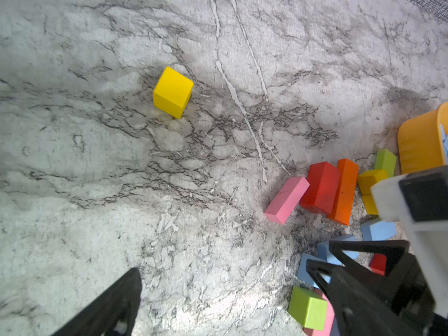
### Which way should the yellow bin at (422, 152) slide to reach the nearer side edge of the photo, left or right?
right

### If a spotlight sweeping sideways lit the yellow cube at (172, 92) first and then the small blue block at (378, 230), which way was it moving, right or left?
right

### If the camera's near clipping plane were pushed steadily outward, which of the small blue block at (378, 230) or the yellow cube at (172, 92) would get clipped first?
the yellow cube

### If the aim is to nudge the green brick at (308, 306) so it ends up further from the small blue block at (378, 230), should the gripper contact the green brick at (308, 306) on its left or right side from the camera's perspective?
right

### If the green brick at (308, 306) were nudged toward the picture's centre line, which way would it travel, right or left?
left

